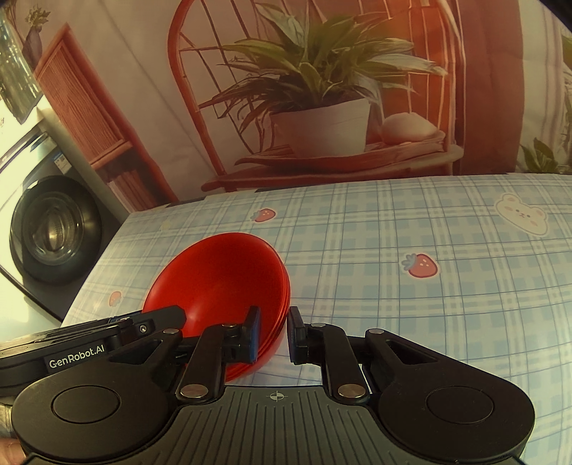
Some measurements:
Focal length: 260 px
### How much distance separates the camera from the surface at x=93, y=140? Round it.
17 inches

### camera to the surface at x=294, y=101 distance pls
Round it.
13 inches

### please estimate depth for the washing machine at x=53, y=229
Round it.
38 inches

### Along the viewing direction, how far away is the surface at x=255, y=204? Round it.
13 inches

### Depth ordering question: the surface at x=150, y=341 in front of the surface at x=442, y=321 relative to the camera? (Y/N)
Y

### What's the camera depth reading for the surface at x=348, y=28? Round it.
9 inches

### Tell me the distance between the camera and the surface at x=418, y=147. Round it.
13 inches

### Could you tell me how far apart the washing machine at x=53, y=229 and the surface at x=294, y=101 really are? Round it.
49 inches

